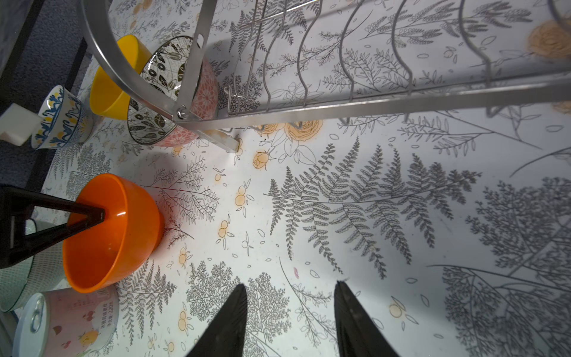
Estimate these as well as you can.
**Should the TCP slide left or right to align with the petal-patterned bowl located at x=153, y=129?**
Left

**how far is the hand from the plain orange round bowl located at x=108, y=250 at the finger tips**
0.271 m

**how much further does the gripper need to advance to be level with the petal-patterned bowl located at x=153, y=129**
0.174 m

